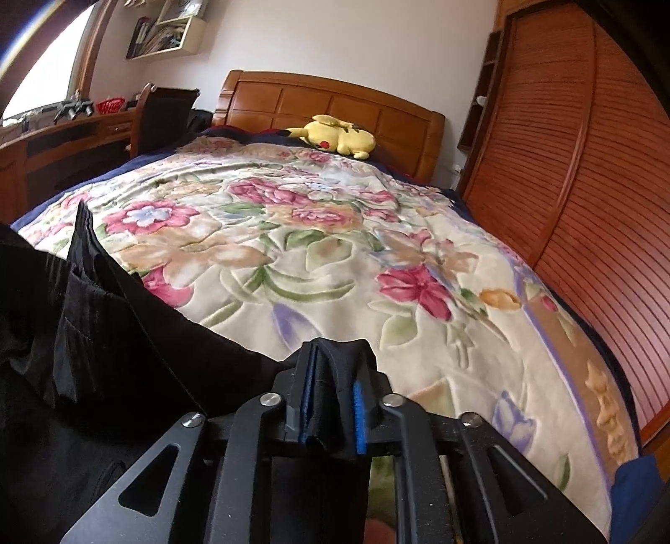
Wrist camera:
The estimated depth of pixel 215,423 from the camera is 0.069 m.
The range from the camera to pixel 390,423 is 0.070 m.
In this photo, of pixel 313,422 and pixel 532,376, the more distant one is pixel 532,376.
